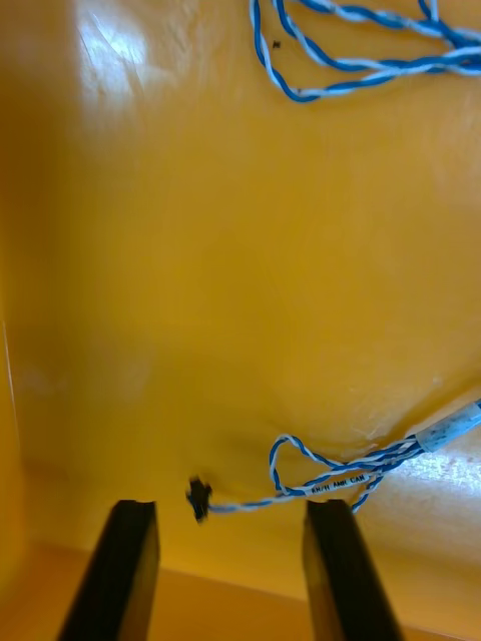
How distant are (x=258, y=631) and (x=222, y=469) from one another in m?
0.078

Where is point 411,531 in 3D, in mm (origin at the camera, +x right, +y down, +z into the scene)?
(67, 80, 147)

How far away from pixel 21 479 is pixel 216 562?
3.57 inches

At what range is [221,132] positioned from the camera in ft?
0.324

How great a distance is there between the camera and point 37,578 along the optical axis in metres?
0.170

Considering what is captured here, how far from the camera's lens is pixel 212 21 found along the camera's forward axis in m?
0.089

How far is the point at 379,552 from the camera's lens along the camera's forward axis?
0.155m

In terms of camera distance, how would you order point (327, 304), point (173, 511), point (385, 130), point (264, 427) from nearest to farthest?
point (385, 130) < point (327, 304) < point (264, 427) < point (173, 511)

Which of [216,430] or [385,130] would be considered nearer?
[385,130]

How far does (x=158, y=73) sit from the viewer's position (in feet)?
0.313

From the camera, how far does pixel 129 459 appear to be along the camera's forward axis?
0.152 meters

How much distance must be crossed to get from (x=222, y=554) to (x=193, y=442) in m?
0.062

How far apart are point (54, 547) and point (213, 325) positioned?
0.141 meters

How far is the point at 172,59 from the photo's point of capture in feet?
0.307

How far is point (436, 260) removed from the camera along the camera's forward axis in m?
0.104

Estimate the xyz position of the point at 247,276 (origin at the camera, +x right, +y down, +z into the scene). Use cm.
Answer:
(0.4, -1.2, 11.4)

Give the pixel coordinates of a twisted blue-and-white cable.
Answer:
(341, 485)

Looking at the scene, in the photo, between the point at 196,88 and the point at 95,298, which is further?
the point at 95,298
